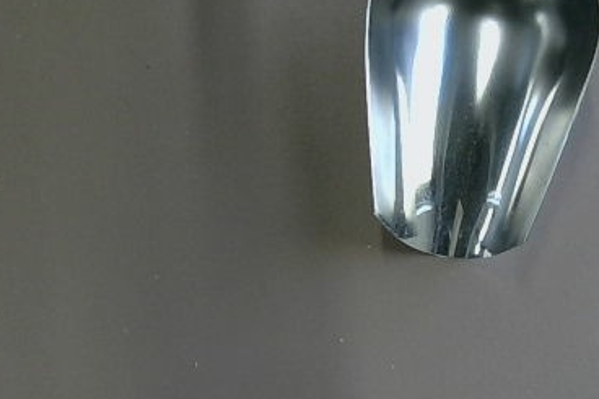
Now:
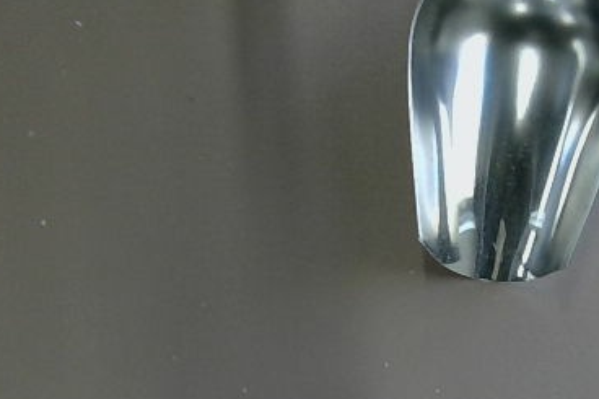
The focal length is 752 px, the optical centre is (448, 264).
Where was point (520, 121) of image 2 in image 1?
[480, 96]
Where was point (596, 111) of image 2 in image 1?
[557, 85]
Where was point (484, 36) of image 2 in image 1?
[445, 8]
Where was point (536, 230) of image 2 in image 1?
[493, 207]
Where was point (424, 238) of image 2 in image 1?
[379, 212]
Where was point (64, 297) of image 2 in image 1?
[13, 265]
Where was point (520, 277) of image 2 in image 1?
[476, 254]
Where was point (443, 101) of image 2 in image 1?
[402, 74]
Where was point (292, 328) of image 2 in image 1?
[246, 301]
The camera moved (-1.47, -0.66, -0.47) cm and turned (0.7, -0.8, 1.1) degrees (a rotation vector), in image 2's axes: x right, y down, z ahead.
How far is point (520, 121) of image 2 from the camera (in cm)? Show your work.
In image 1: (480, 96)
Lens distortion: small
Corrected for the turn = (480, 96) rotated by (-0.7, 0.8, -1.1) degrees = (487, 105)
Shift in x = 487 - 520 = -33 px
Pixels from centre = 487 - 448 = 39 px
Depth = (focal length · move right - pixels from centre · move ahead) / shift = (752 · (-1.47) - 39 · (-0.47)) / (-33) = (-1105.44 - (-18.33)) / (-33) = -1087.11 / (-33) = 32.9 cm
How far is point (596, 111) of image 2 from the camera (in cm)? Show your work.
In image 1: (557, 85)
Lens distortion: small
Corrected for the turn = (557, 85) rotated by (-0.7, 0.8, -1.1) degrees = (564, 92)
Shift in x = 564 - 596 = -32 px
Pixels from centre = 564 - 448 = 116 px
Depth = (focal length · move right - pixels from centre · move ahead) / shift = (752 · (-1.47) - 116 · (-0.47)) / (-32) = (-1105.44 - (-54.52)) / (-32) = -1050.92 / (-32) = 32.8 cm
